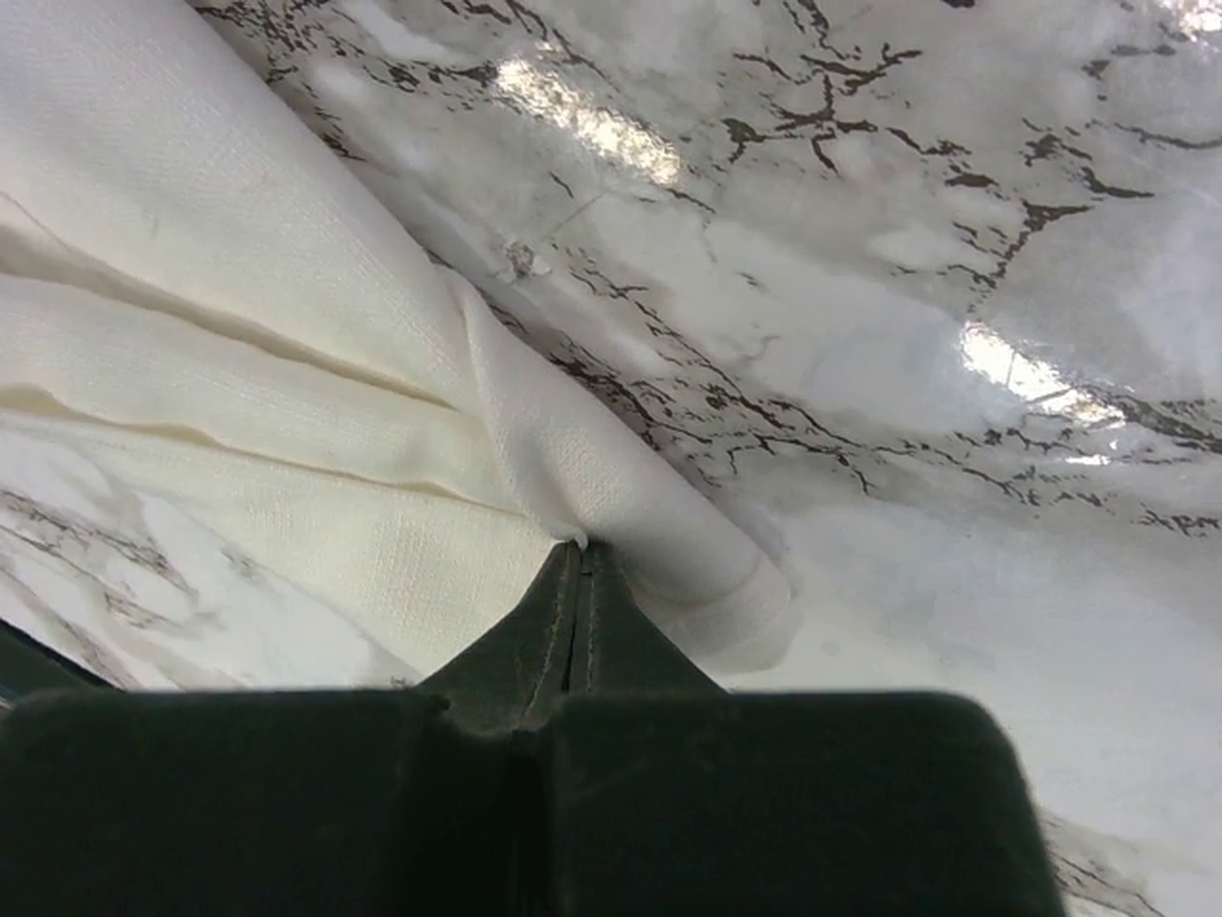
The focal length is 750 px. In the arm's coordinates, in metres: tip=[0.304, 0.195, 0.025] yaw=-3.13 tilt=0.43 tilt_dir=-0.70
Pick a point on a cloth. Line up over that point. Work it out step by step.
Cloth: pixel (226, 325)
Spot straight below the gripper: (606, 524)
Gap right in the image ≈ -0.073 m
Gap up in the image ≈ 0.042 m
Image right, in the arm's axes = (cos(yaw), sin(yaw)) = (cos(-3.13), sin(-3.13)) = (-1.000, -0.012)
Image up, in the arm's axes = (-sin(yaw), cos(yaw)) = (0.012, -1.000)
Move = gap right × image right + gap up × image up = -0.073 × (-1.000, -0.012) + 0.042 × (0.012, -1.000) = (0.074, -0.041) m
Target = tip + move = (0.304, 0.195) + (0.074, -0.041) = (0.378, 0.154) m
Distance to move = √(0.074² + (-0.041)²) = 0.085 m
Lined up before moving (within 0.02 m)? 0.085 ≥ 0.02, so no
